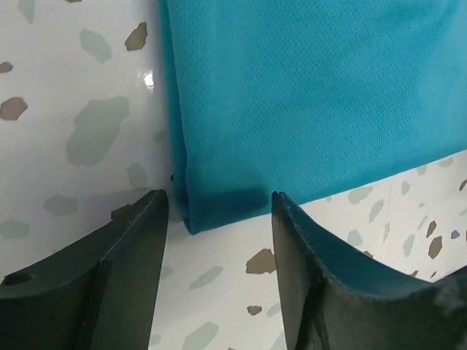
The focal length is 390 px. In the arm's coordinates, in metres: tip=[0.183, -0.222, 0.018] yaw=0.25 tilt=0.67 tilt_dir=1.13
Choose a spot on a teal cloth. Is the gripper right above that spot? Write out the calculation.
Teal cloth: pixel (351, 33)
Spot straight below the gripper: (211, 192)
Gap right in the image ≈ 0.066 m
Gap up in the image ≈ 0.059 m
Image right, in the arm's axes = (cos(yaw), sin(yaw)) = (cos(0.25), sin(0.25)) = (0.969, 0.247)
Image up, in the arm's axes = (-sin(yaw), cos(yaw)) = (-0.247, 0.969)
Move = gap right * image right + gap up * image up = 0.066 * (0.969, 0.247) + 0.059 * (-0.247, 0.969) = (0.049, 0.073) m
Target = tip + move = (0.183, -0.222) + (0.049, 0.073) = (0.232, -0.149) m
Distance to move = sqrt(0.049^2 + 0.073^2) = 0.088 m
Lined up (within 0.02 m)? 0.088 >= 0.02, so no
